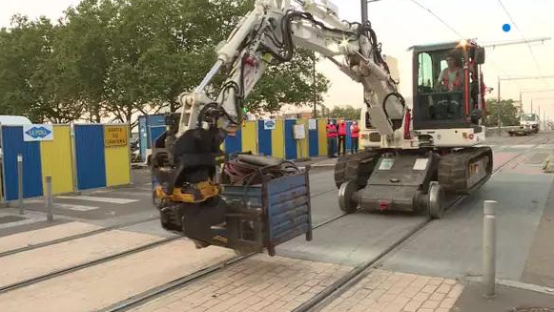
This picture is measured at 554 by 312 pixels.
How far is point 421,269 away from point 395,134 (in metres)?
4.76

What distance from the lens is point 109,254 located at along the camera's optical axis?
673 centimetres

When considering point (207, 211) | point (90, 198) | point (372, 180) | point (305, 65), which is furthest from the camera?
point (305, 65)

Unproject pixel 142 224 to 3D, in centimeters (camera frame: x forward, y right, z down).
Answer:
(870, -251, 128)

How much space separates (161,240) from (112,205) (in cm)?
431

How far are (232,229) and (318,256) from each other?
4.88 ft

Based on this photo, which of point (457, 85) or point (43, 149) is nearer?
point (457, 85)

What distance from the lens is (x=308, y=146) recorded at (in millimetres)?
23500

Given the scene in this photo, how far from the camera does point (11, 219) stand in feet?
31.6

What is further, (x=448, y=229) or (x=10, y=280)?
(x=448, y=229)

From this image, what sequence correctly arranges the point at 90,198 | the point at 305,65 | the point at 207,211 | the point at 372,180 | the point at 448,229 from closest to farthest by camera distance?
the point at 207,211
the point at 448,229
the point at 372,180
the point at 90,198
the point at 305,65

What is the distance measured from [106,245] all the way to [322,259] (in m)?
3.44

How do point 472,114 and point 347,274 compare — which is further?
point 472,114

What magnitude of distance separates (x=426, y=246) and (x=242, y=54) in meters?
3.68

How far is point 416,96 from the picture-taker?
1030cm

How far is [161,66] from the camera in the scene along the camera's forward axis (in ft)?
84.7

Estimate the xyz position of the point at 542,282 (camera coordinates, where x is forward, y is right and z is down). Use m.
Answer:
(5.04, 2.85, 1.36)

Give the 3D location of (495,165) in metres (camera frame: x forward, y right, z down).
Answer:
(17.06, 7.94, 0.35)

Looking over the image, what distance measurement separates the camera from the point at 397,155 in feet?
32.8

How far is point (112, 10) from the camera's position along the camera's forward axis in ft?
95.8

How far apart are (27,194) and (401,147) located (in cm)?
942

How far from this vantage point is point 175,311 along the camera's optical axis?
4.57m

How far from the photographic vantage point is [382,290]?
4962mm
